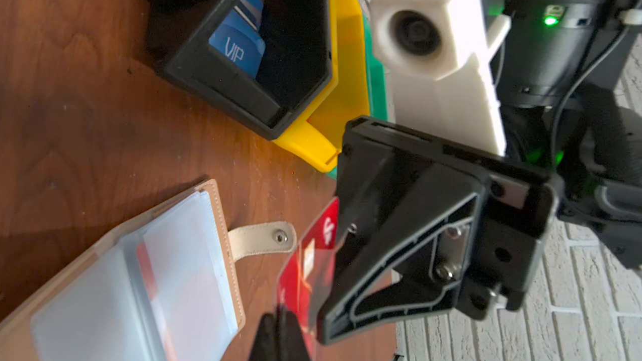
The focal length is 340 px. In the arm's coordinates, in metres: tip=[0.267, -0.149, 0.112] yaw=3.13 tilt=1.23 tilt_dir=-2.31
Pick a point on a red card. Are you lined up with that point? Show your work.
Red card: at (296, 290)
Spot straight below the gripper: (58, 305)
Error right in the image ≈ 0.018 m
Error up in the image ≈ 0.008 m
Image right, in the arm's axes = (cos(yaw), sin(yaw)) = (cos(3.13), sin(3.13)) = (-1.000, 0.012)
Image up, in the arm's axes = (-sin(yaw), cos(yaw)) = (-0.012, -1.000)
Move = error right · image right + error up · image up = 0.018 · (-1.000, 0.012) + 0.008 · (-0.012, -1.000) = (-0.018, -0.008) m
Goal = tip + move = (0.267, -0.149) + (-0.018, -0.008) = (0.249, -0.157) m
Distance to move = √((-0.018)² + (-0.008)²) = 0.01970 m
Lined up (within 0.02 m)? 0.01970 < 0.02, so yes
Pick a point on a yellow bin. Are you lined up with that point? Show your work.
Yellow bin: at (312, 137)
Spot straight below the gripper: (58, 305)
Error right in the image ≈ 0.186 m
Error up in the image ≈ 0.113 m
Image right, in the arm's axes = (cos(yaw), sin(yaw)) = (cos(3.13), sin(3.13)) = (-1.000, 0.012)
Image up, in the arm's axes = (-sin(yaw), cos(yaw)) = (-0.012, -1.000)
Move = error right · image right + error up · image up = 0.186 · (-1.000, 0.012) + 0.113 · (-0.012, -1.000) = (-0.187, -0.111) m
Goal = tip + move = (0.267, -0.149) + (-0.187, -0.111) = (0.080, -0.260) m
Distance to move = √((-0.187)² + (-0.111)²) = 0.217 m
Lined up (within 0.02 m)? 0.217 ≥ 0.02, so no
